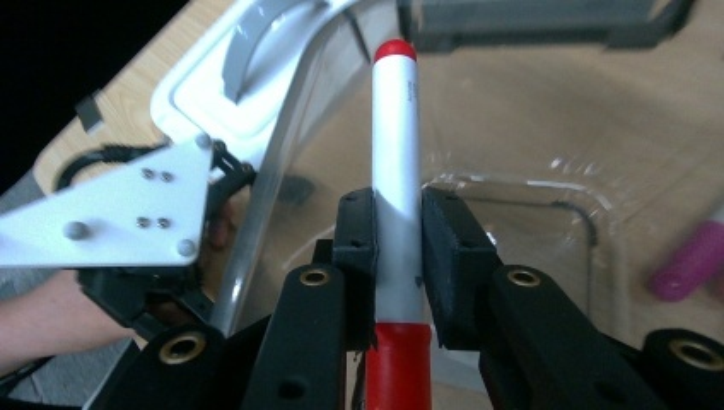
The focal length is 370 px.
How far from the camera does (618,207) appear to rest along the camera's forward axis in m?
0.212

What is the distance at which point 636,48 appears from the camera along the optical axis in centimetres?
13.3

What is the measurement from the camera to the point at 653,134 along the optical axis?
0.221 meters

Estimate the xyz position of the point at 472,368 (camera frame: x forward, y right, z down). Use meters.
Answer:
(0.203, 0.061, 0.090)

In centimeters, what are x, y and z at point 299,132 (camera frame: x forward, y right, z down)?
(14.0, -2.3, -2.7)

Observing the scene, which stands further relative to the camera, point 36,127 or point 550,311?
point 36,127

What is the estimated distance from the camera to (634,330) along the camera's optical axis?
189 mm

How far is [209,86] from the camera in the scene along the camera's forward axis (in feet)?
1.120

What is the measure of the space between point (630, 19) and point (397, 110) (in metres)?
0.086

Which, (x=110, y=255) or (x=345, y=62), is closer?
(x=110, y=255)

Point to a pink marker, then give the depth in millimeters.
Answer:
(692, 260), 180 millimeters

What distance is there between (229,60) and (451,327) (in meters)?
0.297

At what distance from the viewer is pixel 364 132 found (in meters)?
0.280

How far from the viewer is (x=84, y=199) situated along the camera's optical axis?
13.5cm

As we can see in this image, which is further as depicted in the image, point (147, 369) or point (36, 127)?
point (36, 127)

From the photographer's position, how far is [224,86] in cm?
31.7

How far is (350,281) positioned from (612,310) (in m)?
0.183

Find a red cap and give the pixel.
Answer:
(397, 50)

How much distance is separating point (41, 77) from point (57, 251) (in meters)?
0.455
